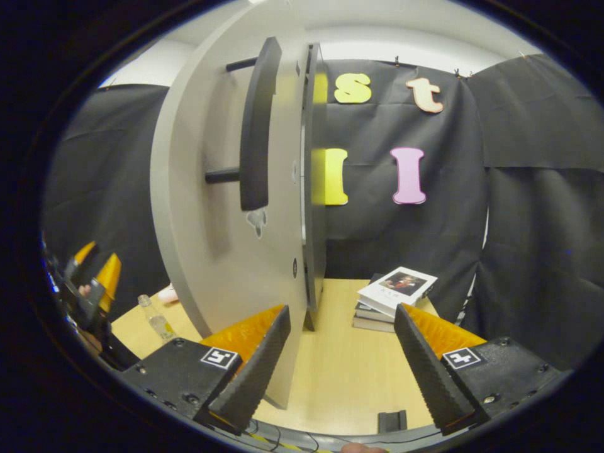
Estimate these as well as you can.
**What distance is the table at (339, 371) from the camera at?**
about 12.8 inches

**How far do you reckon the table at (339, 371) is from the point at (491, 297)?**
about 26.4 inches

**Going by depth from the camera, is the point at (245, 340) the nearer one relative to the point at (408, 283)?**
yes

